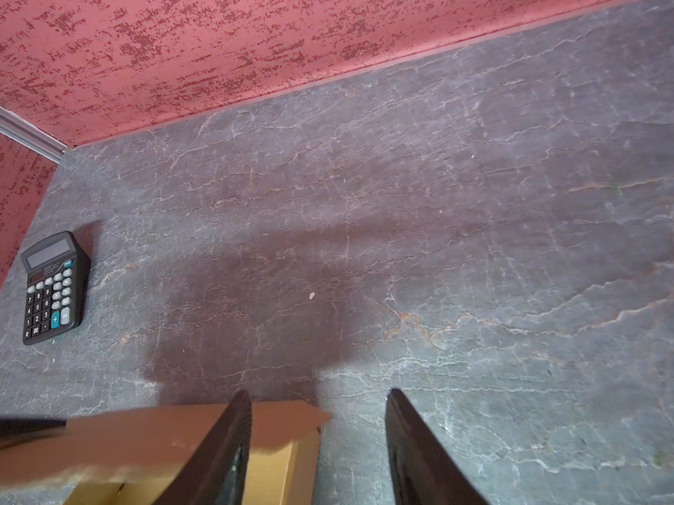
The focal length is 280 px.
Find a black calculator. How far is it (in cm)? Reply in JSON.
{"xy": [56, 261], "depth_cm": 45.5}
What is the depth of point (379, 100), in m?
0.349
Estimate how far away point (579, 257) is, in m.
0.222
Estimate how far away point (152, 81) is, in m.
0.472
